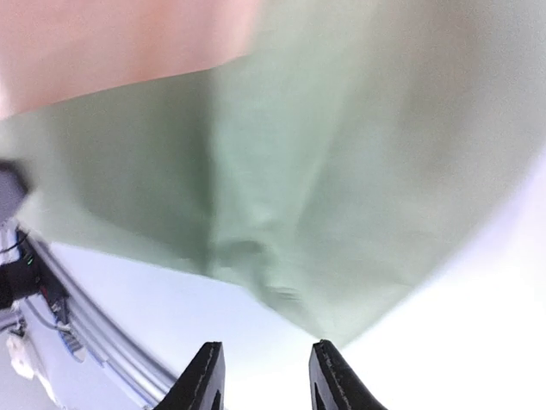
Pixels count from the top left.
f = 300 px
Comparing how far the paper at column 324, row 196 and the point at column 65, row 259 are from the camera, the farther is the point at column 65, row 259.
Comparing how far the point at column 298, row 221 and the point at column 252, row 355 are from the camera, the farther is the point at column 252, row 355.
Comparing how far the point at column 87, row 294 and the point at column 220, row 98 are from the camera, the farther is the point at column 87, row 294.
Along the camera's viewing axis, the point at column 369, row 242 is 16.6 centimetres out.
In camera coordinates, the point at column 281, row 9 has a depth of 16.1 centimetres.
